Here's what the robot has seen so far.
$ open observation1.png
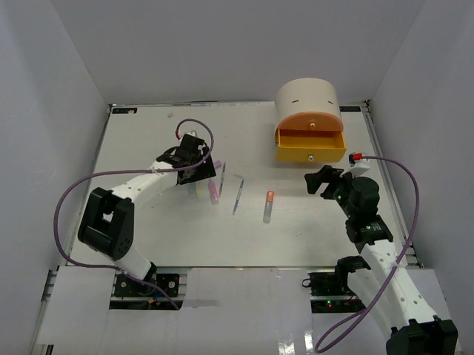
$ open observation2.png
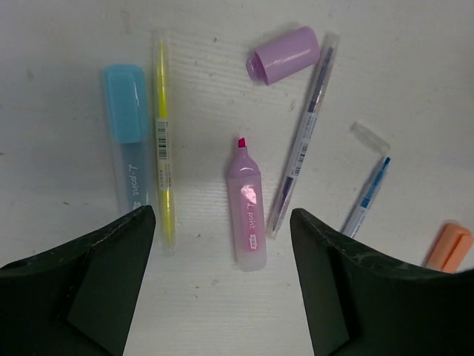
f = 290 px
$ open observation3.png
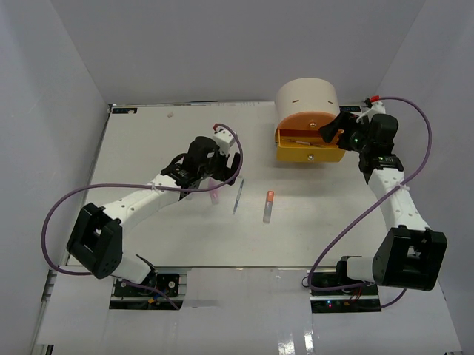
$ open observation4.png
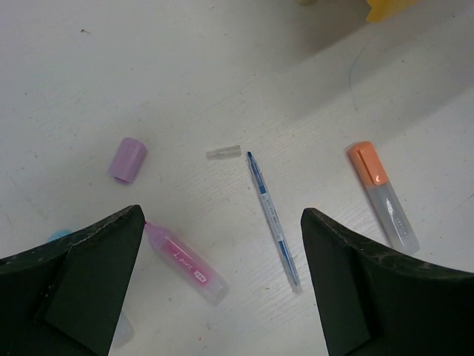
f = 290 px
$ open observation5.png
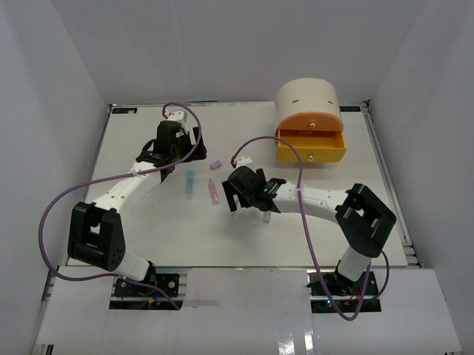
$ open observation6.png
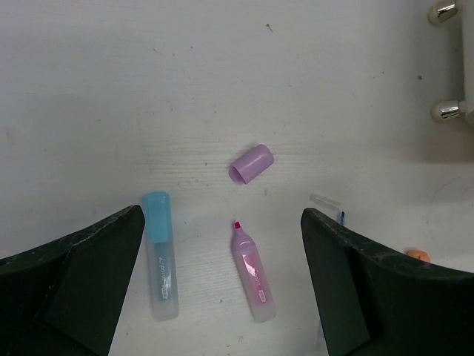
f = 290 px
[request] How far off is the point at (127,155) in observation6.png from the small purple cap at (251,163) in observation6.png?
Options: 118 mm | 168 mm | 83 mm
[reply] 118 mm
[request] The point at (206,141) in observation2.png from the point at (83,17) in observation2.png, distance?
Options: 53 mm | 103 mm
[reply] 103 mm
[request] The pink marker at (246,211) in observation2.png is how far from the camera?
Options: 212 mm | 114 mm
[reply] 212 mm
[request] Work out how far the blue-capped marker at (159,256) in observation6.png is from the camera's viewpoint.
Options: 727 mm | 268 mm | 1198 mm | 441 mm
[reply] 268 mm
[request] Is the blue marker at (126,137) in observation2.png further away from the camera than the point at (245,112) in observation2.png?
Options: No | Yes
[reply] No
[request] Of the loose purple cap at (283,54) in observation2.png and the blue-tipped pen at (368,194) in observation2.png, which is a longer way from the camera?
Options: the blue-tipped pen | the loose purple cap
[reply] the blue-tipped pen
